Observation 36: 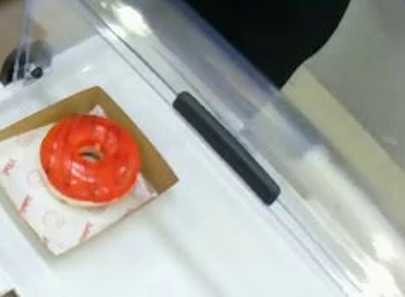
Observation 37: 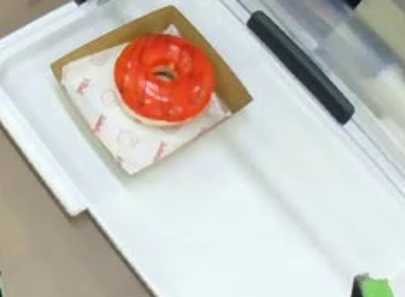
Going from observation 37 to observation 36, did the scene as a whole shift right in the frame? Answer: no
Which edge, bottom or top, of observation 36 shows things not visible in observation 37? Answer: top
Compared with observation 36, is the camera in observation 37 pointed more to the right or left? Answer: left
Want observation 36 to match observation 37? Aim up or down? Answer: down
